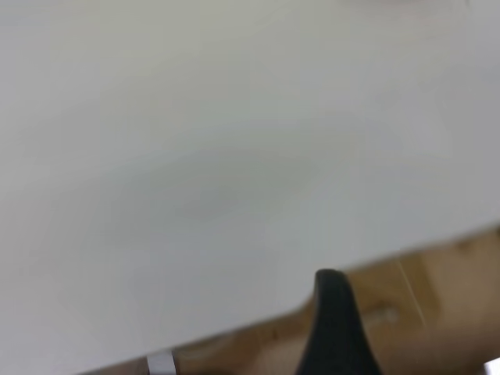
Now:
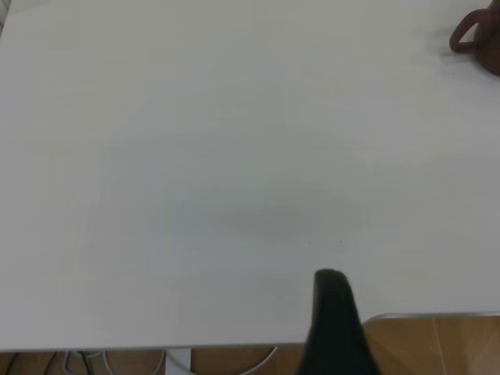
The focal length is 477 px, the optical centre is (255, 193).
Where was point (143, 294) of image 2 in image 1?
[92, 310]
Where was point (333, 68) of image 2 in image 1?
[233, 21]
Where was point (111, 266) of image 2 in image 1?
[50, 290]
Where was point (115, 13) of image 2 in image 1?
out of view
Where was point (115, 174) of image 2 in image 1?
[27, 191]
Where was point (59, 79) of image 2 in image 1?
out of view
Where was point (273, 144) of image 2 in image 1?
[189, 119]
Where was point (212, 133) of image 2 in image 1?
[121, 121]
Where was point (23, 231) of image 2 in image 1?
out of view
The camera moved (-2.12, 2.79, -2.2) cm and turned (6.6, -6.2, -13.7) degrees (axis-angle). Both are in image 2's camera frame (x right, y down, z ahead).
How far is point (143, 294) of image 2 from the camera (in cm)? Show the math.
Match in image 1: (92, 310)
Lens distortion: small
Without the rotation = (92, 310) rotated by (-6.6, 6.2, 13.7) degrees = (114, 328)
Disparity in y = 328 - 294 = 34 px
Pixels from centre = 328 - 193 = 135 px
Depth = (focal length * move down - pixels from centre * move ahead) / disparity = (477 * 2.79 - 135 * (-2.2)) / 34 = (1330.83 - (-297)) / 34 = 1627.83 / 34 = 47.9 cm
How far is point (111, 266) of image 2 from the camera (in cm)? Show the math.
Match in image 1: (50, 290)
Lens distortion: small
Without the rotation = (50, 290) rotated by (-6.6, 6.2, 13.7) degrees = (81, 298)
Disparity in y = 298 - 266 = 32 px
Pixels from centre = 298 - 193 = 105 px
Depth = (focal length * move down - pixels from centre * move ahead) / disparity = (477 * 2.79 - 105 * (-2.2)) / 32 = (1330.83 - (-231)) / 32 = 1561.83 / 32 = 48.8 cm
